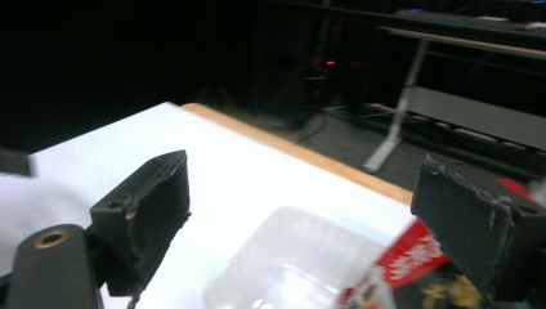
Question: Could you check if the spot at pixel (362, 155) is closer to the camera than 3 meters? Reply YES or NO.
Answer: YES

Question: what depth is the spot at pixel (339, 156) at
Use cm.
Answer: approx. 169.0 centimeters

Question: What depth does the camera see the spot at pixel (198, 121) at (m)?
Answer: approx. 0.629 meters

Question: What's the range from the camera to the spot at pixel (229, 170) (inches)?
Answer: approx. 19.4 inches

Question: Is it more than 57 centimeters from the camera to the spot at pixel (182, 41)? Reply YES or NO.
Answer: YES

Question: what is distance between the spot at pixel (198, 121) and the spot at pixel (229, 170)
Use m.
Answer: approx. 0.192 meters

